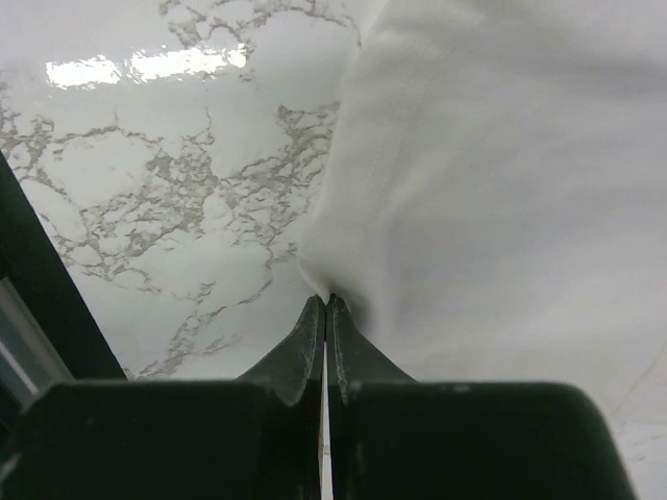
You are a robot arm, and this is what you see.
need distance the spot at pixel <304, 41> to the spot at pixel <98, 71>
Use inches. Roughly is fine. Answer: roughly 2 in
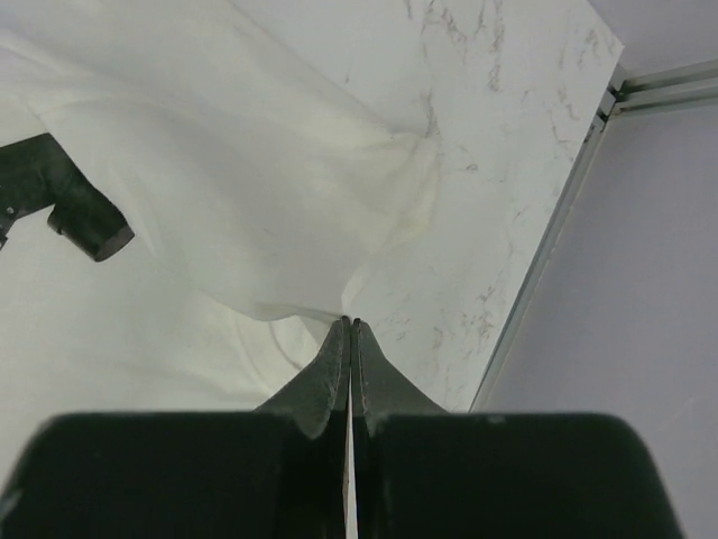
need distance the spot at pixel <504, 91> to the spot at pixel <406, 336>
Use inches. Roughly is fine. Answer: roughly 9 in
